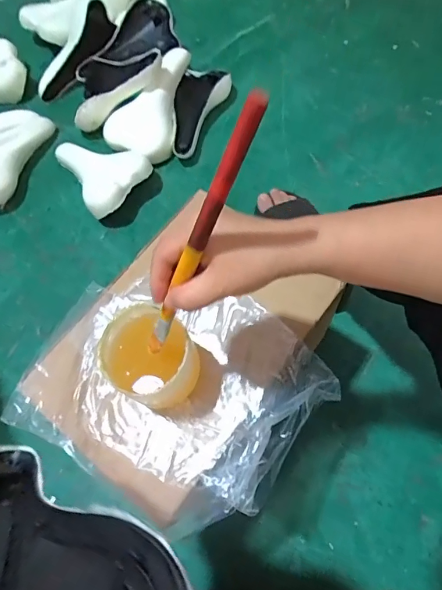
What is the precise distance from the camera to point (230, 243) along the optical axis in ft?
1.015

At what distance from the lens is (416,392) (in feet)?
2.287

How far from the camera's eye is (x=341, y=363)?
0.728 meters

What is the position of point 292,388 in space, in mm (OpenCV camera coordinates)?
(82, 107, 482)

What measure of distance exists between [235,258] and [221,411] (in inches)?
9.24

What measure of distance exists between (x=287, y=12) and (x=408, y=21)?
0.987 ft

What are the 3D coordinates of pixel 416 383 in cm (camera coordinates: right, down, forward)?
(32.4, 14.7, 70.0)

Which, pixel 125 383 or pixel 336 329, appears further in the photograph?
pixel 336 329

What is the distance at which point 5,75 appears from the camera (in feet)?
3.200

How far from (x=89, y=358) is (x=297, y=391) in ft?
0.820

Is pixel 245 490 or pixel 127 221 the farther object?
pixel 127 221

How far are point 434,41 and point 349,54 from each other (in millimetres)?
204

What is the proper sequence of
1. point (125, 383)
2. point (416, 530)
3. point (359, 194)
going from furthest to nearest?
point (359, 194) → point (416, 530) → point (125, 383)

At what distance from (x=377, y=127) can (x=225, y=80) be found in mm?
356

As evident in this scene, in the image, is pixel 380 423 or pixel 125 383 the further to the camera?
pixel 380 423

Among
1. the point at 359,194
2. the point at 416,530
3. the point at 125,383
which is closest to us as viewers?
the point at 125,383

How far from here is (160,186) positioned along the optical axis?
35.02 inches

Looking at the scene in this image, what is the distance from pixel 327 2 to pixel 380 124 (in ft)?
1.196

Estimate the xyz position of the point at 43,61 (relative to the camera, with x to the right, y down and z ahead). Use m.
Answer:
(-0.470, -0.618, 1.116)

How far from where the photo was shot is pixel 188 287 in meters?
0.323

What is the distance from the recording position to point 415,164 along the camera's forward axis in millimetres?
908

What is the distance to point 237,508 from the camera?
434 millimetres

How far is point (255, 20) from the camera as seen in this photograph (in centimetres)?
109.0
